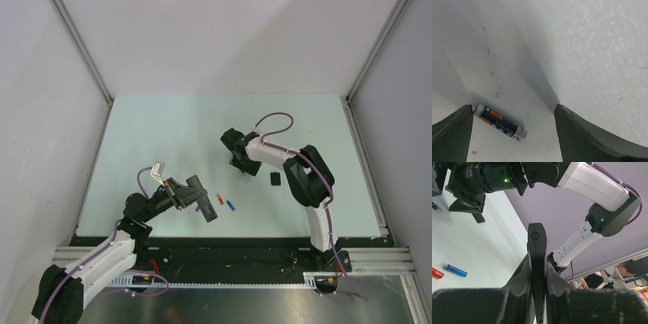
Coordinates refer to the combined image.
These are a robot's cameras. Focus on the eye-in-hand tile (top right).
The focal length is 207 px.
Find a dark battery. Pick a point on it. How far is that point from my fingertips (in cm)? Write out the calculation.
Where the fingertips would meet: at (513, 110), depth: about 14.9 cm
Dark battery: at (500, 122), depth: about 15.1 cm
Ahead = object depth - fingertip depth = 15.1 - 14.9 = 0.2 cm
Right of the fingertips: about -1.0 cm
Down from the fingertips: about 0.9 cm
Straight-line distance = sqrt(ahead^2 + right^2 + down^2) = sqrt(0.2^2 + (-1.0)^2 + 0.9^2) = 1.4 cm
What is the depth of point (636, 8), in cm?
12.4
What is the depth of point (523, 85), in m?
0.145
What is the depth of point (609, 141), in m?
0.081
